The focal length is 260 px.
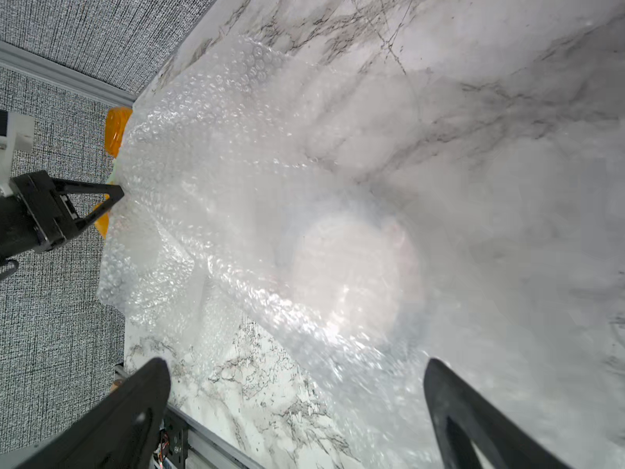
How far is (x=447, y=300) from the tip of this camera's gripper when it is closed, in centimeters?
16.8

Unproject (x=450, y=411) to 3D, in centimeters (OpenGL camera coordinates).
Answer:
(4.2, -5.1, -8.5)

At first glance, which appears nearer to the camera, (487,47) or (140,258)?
(487,47)

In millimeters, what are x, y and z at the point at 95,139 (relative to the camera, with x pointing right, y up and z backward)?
(-633, 258, -719)

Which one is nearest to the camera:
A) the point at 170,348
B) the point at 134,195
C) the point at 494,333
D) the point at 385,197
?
the point at 494,333

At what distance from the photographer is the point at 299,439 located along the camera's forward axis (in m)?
0.30

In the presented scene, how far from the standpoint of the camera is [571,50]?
0.18m

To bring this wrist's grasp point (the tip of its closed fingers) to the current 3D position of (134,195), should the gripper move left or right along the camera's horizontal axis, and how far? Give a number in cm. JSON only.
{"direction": "left", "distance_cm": 21.2}

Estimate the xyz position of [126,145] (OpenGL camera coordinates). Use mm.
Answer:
(-226, 101, -302)

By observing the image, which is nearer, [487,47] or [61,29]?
[487,47]

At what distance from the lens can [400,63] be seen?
254mm

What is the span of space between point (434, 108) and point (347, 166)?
0.09m

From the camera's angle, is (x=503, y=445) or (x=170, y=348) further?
(x=170, y=348)

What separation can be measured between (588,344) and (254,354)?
325 mm

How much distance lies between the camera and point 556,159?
0.608 ft

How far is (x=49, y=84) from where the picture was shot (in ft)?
2.14

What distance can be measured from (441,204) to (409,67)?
125mm

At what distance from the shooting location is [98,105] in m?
0.73

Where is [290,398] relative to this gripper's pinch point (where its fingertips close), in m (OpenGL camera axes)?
(-0.022, -0.133, -0.219)

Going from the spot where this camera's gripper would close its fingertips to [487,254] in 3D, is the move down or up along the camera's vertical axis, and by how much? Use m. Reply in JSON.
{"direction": "up", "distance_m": 0.035}

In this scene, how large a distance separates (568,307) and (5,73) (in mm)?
1092

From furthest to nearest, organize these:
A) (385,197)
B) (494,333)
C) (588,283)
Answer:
(385,197), (494,333), (588,283)

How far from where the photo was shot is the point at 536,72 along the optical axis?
19.4cm

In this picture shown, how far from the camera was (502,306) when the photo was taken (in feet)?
0.65

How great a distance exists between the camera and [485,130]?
21.0 centimetres

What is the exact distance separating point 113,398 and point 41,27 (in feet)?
2.90

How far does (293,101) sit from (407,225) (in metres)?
0.21
